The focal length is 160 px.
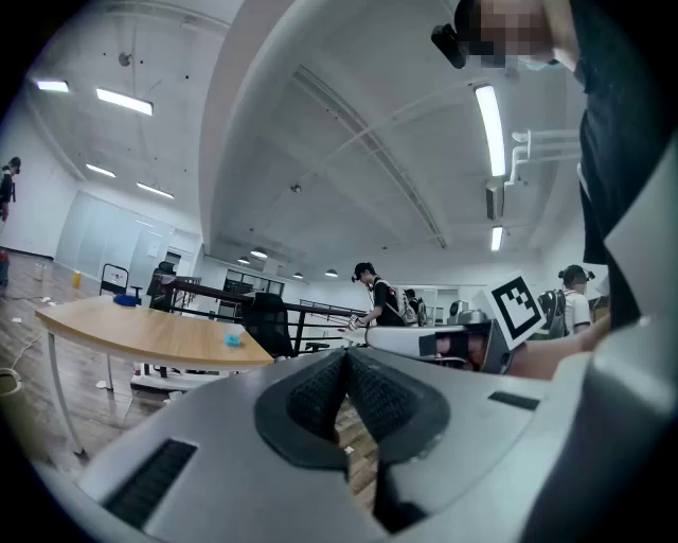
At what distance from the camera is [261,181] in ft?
10.808

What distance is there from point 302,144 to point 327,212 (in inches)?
81.59

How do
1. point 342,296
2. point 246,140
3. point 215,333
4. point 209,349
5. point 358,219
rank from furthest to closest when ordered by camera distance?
point 342,296
point 358,219
point 246,140
point 215,333
point 209,349

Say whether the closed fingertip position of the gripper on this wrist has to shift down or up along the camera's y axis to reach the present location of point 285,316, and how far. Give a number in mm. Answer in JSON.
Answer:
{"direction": "down", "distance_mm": 439}

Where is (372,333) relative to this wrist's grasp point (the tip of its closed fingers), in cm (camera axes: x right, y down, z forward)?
(2.6, 1.8, 6.0)

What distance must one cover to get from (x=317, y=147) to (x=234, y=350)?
9.905 ft

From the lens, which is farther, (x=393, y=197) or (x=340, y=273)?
(x=340, y=273)

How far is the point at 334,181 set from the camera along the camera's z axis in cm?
312.3

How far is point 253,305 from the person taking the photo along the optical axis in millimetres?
1313

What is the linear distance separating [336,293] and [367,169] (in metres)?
4.853

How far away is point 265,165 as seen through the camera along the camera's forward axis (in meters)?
2.815

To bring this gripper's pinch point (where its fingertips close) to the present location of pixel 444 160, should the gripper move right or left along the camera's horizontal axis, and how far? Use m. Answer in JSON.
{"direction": "right", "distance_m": 1.659}

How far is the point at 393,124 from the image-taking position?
170.9 centimetres

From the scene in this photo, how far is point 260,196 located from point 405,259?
200.85 inches

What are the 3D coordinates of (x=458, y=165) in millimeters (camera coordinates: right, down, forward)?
(1939, -1741, 2048)

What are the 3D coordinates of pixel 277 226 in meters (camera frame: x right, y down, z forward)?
(-2.339, -1.561, 5.399)

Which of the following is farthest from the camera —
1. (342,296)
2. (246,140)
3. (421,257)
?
(342,296)

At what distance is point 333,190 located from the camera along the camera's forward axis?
337.8 centimetres

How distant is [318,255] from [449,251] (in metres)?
5.189

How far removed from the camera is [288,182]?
330.1cm

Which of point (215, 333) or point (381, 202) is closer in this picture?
point (215, 333)

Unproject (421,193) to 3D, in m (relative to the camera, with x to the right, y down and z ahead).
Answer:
(1.575, -1.527, 2.833)

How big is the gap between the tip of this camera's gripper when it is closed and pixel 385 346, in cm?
6.7

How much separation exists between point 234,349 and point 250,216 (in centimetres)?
538.5

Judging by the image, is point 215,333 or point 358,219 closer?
point 215,333

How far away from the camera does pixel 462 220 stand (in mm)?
3338

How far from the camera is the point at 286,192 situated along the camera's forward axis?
362.4 cm
